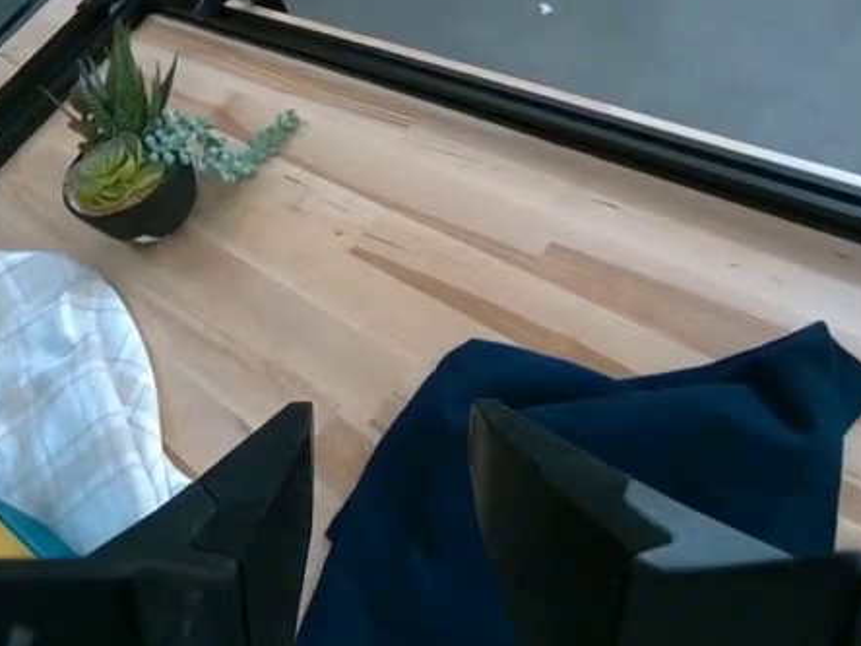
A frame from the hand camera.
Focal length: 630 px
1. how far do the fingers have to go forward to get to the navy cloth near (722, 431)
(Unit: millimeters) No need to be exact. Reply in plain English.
Something like 156 millimeters.
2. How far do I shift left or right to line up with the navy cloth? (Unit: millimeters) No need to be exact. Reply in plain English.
Estimate: 164 millimeters right.
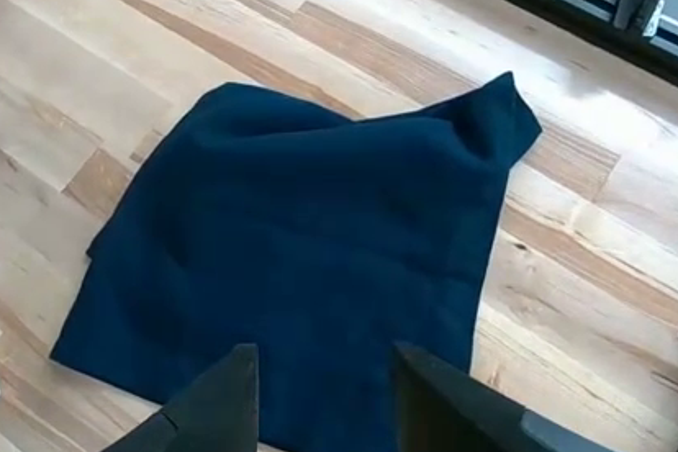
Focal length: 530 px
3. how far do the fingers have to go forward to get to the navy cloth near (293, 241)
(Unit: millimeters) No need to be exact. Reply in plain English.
Something like 199 millimeters.
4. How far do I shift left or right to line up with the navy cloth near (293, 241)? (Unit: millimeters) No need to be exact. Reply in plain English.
Estimate: 4 millimeters left.
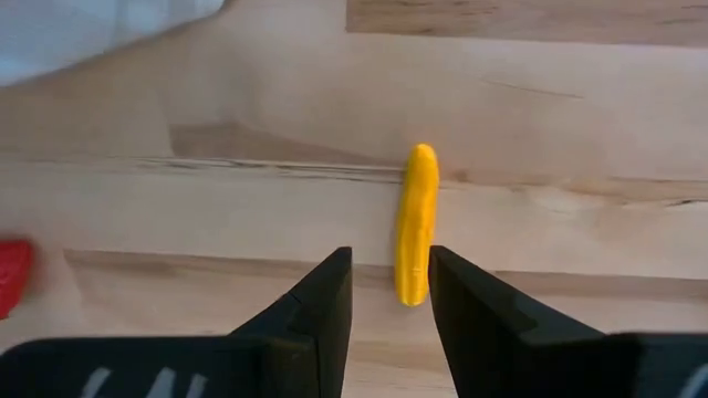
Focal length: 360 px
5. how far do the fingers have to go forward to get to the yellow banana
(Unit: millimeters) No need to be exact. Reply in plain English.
Something like 26 millimeters.
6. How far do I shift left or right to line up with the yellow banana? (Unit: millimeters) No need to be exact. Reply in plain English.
Estimate: 9 millimeters right.
